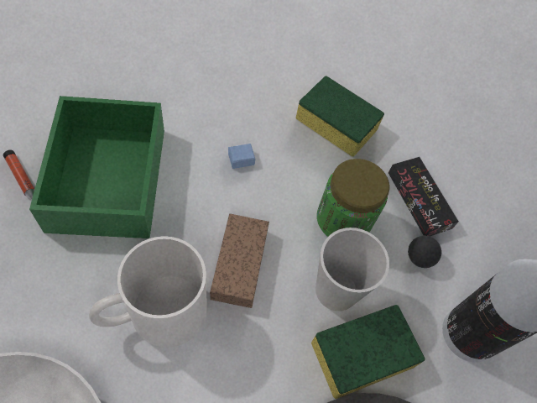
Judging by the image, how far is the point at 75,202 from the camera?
664 mm

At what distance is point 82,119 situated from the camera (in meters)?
0.70

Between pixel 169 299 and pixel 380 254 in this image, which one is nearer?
pixel 380 254

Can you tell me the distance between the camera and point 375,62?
0.84 metres

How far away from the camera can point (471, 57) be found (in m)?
0.86

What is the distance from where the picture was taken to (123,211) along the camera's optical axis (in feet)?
1.98

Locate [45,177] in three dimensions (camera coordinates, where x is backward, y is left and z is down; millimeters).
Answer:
(-621, 259, -28)

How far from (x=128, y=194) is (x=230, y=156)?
0.459 feet

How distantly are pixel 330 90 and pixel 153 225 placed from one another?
0.31 m

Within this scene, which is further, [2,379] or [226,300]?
[226,300]

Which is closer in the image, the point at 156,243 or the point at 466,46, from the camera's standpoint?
the point at 156,243

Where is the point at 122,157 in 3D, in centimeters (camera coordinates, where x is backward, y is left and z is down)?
(-70.4, 19.1, -5.8)

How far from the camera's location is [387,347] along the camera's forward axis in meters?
0.58

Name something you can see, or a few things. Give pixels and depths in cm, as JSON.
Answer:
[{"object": "mug", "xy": [159, 290], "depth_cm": 61.8}, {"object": "bin", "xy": [100, 168], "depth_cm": 69.2}]

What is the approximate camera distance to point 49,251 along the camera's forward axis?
2.077 ft

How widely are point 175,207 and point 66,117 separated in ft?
0.60

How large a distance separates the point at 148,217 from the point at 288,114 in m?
0.26

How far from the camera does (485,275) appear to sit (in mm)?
671
